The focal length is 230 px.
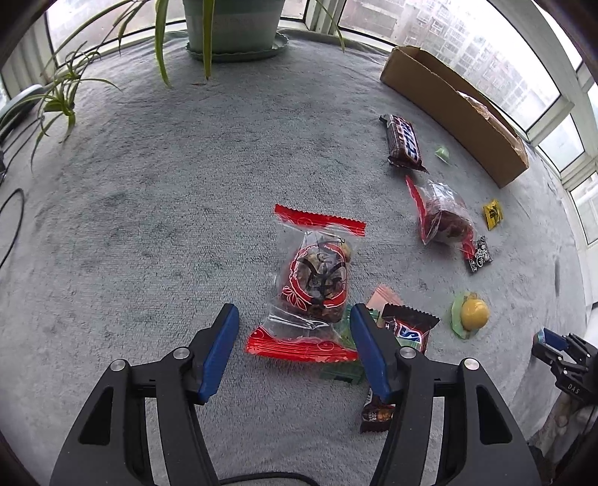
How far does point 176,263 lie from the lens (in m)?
0.126

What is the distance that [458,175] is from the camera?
0.683 feet

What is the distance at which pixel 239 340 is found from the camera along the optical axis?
0.117m

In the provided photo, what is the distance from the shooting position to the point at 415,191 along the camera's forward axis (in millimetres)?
148

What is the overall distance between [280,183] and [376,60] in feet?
1.208

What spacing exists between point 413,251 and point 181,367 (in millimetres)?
163

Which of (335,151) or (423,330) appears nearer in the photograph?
(423,330)

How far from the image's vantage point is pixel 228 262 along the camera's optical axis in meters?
0.132

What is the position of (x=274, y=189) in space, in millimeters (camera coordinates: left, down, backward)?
(14, -41, -155)

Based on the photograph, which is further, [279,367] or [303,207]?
[303,207]

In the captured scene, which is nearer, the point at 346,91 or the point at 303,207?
the point at 303,207

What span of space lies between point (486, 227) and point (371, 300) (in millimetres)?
184

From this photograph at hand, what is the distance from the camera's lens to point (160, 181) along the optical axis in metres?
0.142

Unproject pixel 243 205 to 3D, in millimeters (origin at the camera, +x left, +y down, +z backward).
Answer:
(34, -28, -146)

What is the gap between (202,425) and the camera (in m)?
0.094

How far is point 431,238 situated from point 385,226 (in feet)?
0.119

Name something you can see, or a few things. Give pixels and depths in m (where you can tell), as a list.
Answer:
- clear red-edged snack packet (316,280)
- chocolate bar (407,332): 0.119 m
- cardboard box (452,108): 0.209 m

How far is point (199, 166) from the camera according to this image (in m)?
0.152
